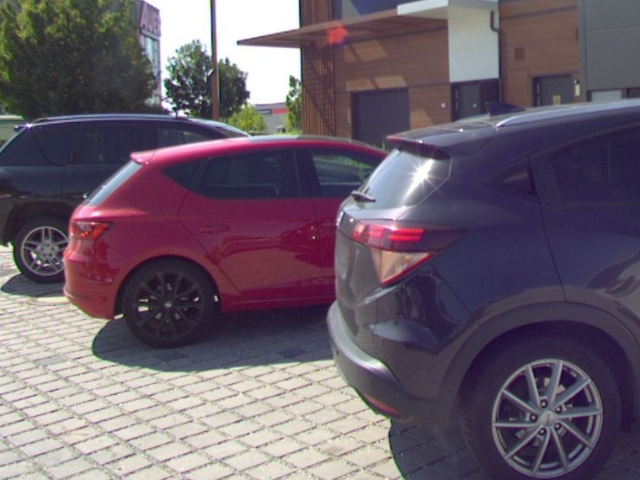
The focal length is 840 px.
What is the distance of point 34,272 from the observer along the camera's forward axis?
911cm

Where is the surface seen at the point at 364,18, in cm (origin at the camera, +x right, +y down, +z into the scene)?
(117, -573, 2209)

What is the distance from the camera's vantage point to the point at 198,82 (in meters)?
60.2

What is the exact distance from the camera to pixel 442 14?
59.9 feet

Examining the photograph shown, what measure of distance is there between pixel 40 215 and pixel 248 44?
15.5 metres

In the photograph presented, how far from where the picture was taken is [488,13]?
18409mm

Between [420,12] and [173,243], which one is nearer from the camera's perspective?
[173,243]

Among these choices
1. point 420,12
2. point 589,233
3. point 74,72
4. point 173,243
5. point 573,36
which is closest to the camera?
point 589,233

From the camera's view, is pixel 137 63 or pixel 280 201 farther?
pixel 137 63

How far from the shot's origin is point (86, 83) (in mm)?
24221

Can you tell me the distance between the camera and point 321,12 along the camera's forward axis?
77.0ft

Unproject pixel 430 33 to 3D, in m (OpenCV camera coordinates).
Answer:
(2.70, -4.90, 20.06)

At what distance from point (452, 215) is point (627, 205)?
2.42 feet

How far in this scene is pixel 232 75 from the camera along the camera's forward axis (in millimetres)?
75084

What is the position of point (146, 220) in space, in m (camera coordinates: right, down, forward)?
(-1.20, -0.14, 6.09)

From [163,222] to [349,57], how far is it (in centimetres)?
1737

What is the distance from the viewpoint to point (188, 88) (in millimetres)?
61376

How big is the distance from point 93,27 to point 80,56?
55.6 inches

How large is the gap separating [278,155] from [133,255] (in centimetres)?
125

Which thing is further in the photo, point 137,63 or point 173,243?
point 137,63

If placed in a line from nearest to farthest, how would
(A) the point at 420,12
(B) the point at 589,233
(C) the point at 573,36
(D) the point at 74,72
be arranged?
(B) the point at 589,233
(C) the point at 573,36
(A) the point at 420,12
(D) the point at 74,72

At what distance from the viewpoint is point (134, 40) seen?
26.4m

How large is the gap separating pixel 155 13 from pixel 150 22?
104 inches
